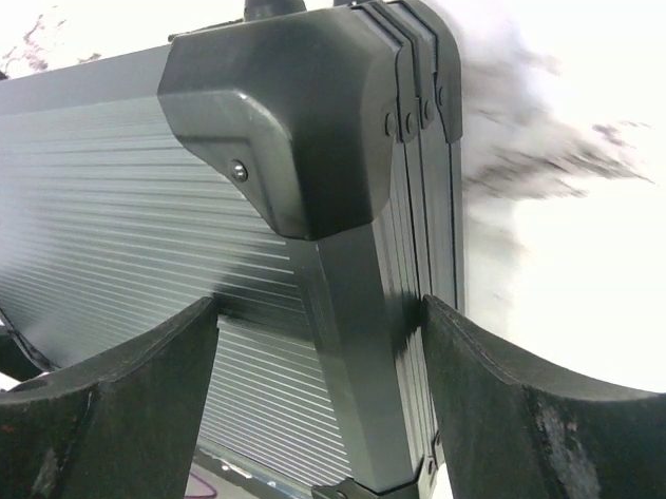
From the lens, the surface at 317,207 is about 0.098 m away.
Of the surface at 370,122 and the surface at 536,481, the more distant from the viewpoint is the surface at 370,122.
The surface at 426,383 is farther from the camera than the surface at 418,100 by 0.036 m.
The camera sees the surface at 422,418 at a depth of 0.150 m.
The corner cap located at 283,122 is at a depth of 0.088 m.
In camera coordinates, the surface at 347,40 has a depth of 0.091 m.
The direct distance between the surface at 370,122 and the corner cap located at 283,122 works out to 0.021 m.
